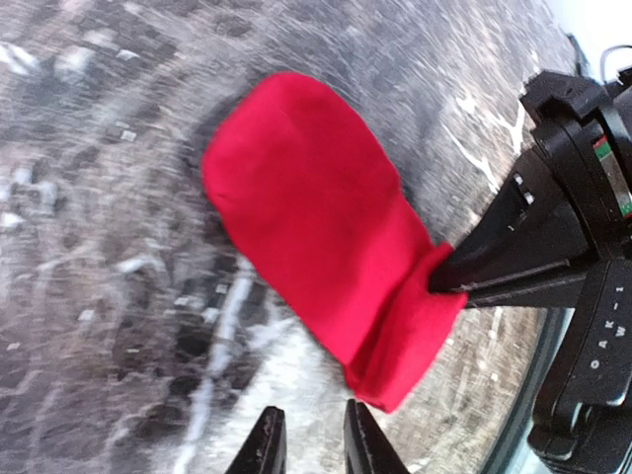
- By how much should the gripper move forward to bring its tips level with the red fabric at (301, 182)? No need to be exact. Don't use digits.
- sixty-seven millimetres
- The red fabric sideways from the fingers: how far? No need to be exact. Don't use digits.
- left by five millimetres
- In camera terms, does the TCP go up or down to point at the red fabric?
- up
